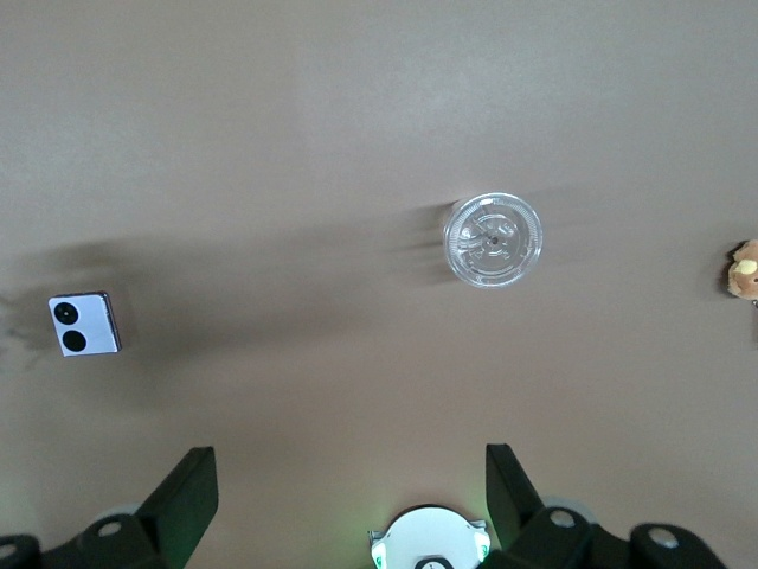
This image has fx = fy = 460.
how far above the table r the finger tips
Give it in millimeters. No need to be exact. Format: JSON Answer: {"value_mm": 451}
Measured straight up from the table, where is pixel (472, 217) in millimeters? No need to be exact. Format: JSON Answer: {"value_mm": 136}
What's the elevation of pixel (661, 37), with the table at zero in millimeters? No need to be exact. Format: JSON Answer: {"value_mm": 0}
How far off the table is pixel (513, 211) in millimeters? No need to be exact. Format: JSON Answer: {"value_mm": 138}
